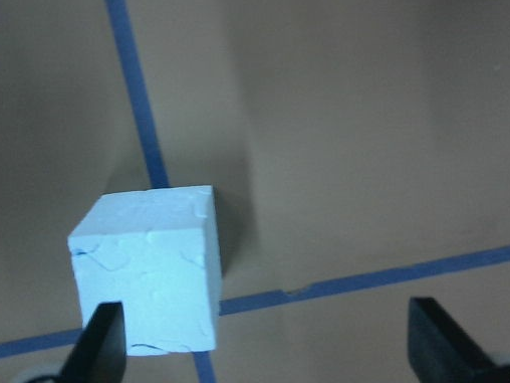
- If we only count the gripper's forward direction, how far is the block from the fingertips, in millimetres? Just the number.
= 41
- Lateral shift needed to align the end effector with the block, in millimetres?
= 49 left
